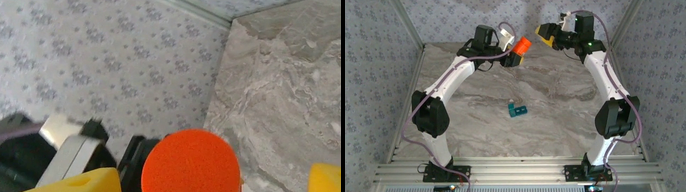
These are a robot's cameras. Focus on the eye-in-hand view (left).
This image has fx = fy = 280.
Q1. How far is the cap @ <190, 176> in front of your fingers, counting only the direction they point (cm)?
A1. 3.6 cm.

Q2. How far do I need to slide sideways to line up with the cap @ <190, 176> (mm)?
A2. Left: 11 mm.

